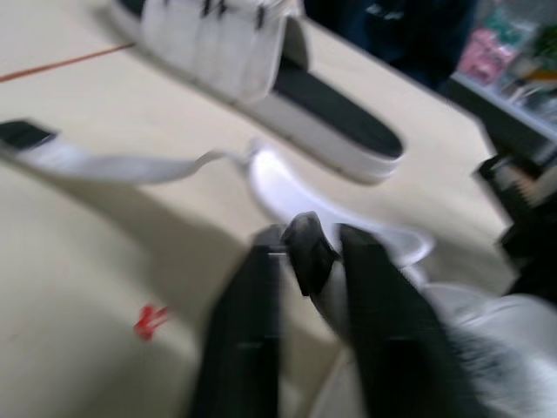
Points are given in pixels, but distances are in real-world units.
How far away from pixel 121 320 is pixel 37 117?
0.385ft

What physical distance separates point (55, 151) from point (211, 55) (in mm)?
122

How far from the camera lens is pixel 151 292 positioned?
12.8 cm

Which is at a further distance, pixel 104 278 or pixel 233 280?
pixel 104 278

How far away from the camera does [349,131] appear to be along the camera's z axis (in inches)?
9.64

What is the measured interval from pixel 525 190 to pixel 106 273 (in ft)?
0.62

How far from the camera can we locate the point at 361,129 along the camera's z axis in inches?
10.20

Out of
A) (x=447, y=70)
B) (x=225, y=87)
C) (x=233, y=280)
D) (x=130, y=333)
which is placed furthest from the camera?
(x=447, y=70)

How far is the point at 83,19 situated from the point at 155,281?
0.24 metres

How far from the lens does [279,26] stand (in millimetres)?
229

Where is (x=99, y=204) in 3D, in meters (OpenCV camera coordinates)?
(-0.078, -0.002, 0.145)

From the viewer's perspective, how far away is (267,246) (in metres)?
0.08

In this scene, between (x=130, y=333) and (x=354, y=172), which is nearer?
(x=130, y=333)

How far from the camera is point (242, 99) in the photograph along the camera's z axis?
243 mm

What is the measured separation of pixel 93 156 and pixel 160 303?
0.273ft

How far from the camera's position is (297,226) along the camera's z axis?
10.0cm

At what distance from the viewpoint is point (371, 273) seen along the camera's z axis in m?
0.07

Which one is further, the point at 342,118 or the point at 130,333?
the point at 342,118

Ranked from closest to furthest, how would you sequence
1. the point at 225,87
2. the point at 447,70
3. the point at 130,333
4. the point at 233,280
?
the point at 233,280
the point at 130,333
the point at 225,87
the point at 447,70

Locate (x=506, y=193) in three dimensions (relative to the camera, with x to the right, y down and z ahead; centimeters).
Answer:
(10.8, -0.7, 16.1)

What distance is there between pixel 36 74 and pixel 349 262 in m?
0.21

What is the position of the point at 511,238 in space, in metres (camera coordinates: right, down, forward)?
(0.115, 0.015, 0.169)

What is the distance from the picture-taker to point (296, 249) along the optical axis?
0.300 ft
